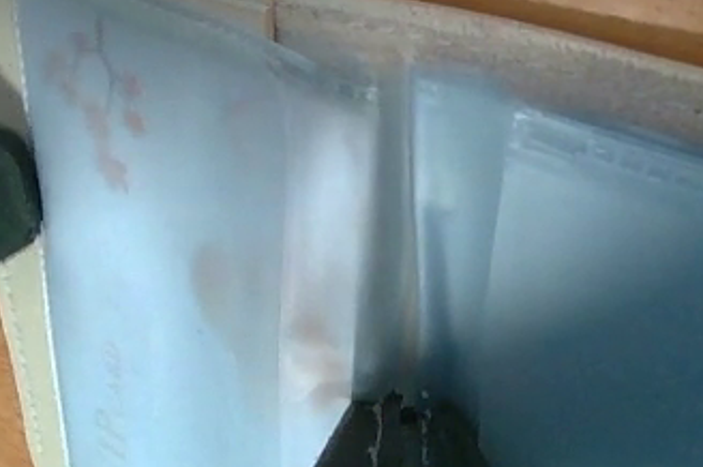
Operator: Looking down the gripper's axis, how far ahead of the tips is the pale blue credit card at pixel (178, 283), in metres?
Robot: 0.018
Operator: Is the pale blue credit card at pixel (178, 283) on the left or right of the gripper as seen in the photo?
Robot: left
